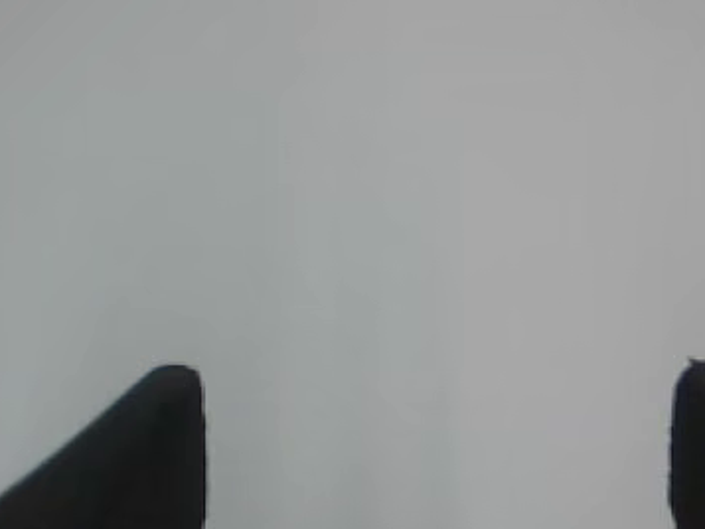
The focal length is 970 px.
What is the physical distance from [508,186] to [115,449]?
349mm

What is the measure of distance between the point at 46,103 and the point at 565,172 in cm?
24.2

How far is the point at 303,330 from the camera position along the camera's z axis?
391mm

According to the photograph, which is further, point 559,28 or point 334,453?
point 559,28

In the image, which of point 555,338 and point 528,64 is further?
point 528,64

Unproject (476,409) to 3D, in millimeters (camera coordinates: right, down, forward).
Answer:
(47, 55, 372)

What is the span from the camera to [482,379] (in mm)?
378

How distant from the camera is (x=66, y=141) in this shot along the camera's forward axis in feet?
1.463

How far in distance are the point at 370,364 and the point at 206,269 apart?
0.081 m

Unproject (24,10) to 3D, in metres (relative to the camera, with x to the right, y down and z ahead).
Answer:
(-0.164, -0.128, 0.493)

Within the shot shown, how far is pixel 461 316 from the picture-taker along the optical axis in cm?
39.4

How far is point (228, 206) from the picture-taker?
42.6cm

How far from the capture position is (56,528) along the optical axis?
8.6cm

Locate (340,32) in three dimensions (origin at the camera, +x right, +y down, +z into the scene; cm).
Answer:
(-0.6, -11.8, 48.8)

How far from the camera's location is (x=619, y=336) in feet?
1.274

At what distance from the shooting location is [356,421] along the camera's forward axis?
370 millimetres

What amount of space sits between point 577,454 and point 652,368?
0.050 metres

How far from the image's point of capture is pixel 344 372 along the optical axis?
0.381 meters

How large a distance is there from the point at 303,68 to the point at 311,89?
0.051ft

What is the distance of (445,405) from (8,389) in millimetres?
162
